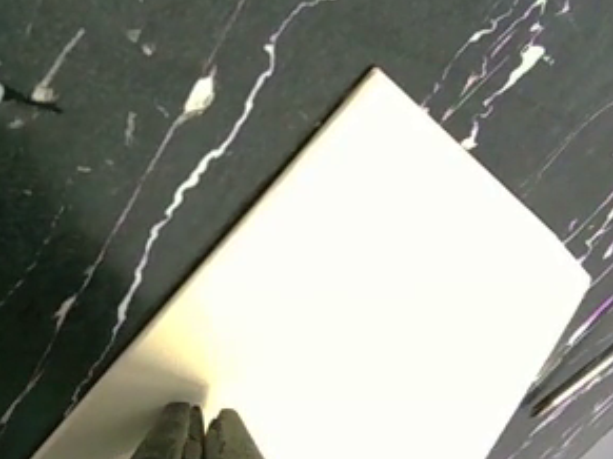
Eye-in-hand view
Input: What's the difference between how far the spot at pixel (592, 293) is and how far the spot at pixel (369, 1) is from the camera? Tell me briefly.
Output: It's 18.3 centimetres deeper.
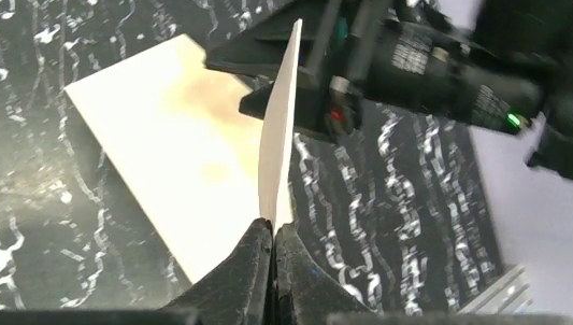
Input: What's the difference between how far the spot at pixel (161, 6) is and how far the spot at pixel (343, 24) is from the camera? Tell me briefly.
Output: It's 15.4 centimetres deeper.
